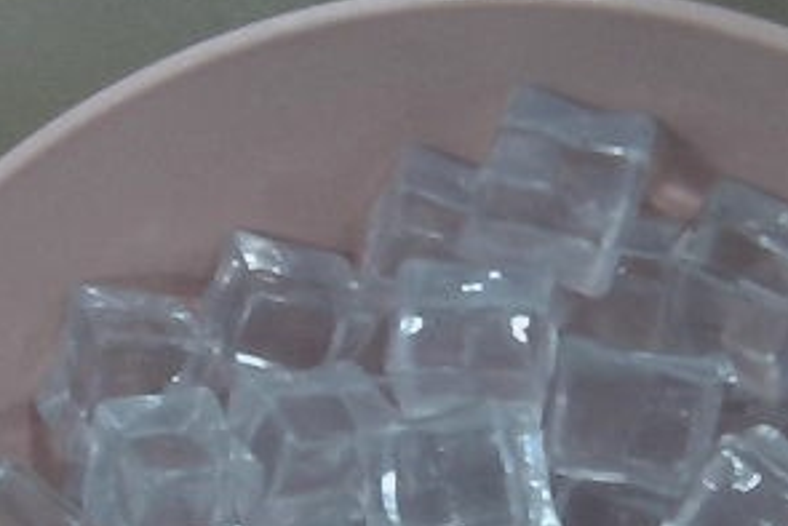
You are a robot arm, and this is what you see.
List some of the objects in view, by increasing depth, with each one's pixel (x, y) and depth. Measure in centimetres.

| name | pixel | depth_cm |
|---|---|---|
| clear plastic ice cube | [642, 420] | 18.2 |
| clear plastic ice cube | [559, 185] | 18.5 |
| clear plastic ice cube | [458, 332] | 18.8 |
| clear plastic ice cube | [423, 209] | 19.5 |
| clear plastic ice cube | [116, 343] | 19.9 |
| clear plastic ice cube | [268, 303] | 20.3 |

